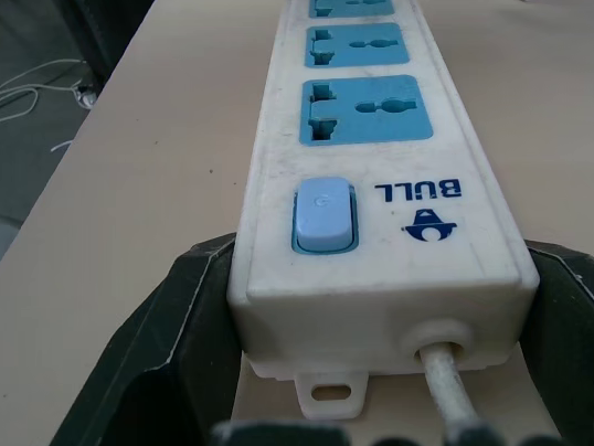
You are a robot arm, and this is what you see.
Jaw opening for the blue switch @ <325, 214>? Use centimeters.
1.2 cm
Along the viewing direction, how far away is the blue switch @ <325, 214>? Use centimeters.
The blue switch @ <325, 214> sits about 8.3 cm away.
